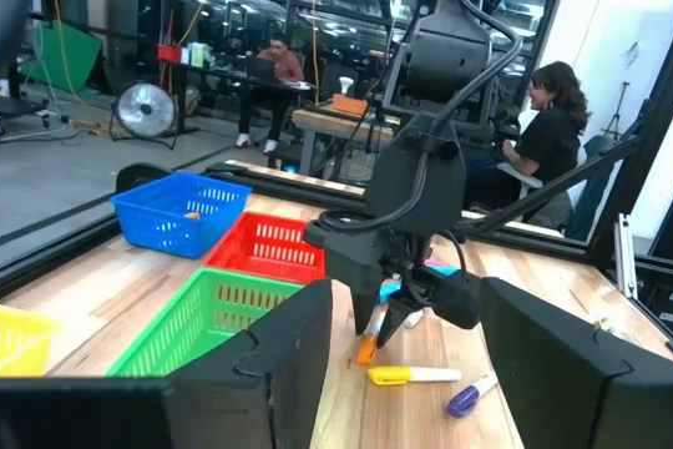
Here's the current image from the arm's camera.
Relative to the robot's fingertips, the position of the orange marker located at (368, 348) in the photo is lower.
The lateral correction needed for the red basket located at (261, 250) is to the left.
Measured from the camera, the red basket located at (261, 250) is 0.510 meters away.
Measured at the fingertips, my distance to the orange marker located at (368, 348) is 0.287 meters.
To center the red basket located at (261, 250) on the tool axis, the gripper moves 0.153 meters left and 0.144 meters down.
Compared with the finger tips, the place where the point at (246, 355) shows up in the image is lower.
